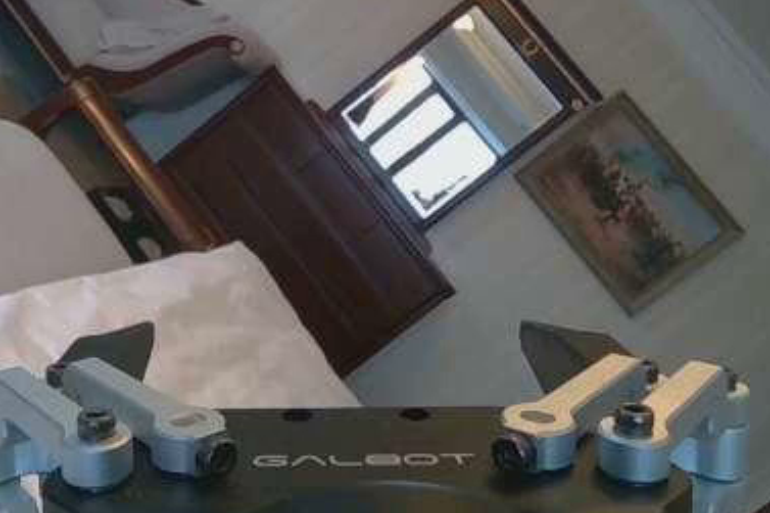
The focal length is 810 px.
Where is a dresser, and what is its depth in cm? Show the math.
Pixel: (266, 168)
Edges: (219, 113), (404, 329)
Span in the image = √((404 − 219)² + (329 − 113)²) = 284 px
True span ≈ 113.5 cm
Distance from the camera = focal length × true span ÷ span in the image = 810 × 113.5 ÷ 284 = 323.7 cm
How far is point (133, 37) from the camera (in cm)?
323.0
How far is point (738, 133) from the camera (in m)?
3.48
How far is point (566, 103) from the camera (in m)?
3.54
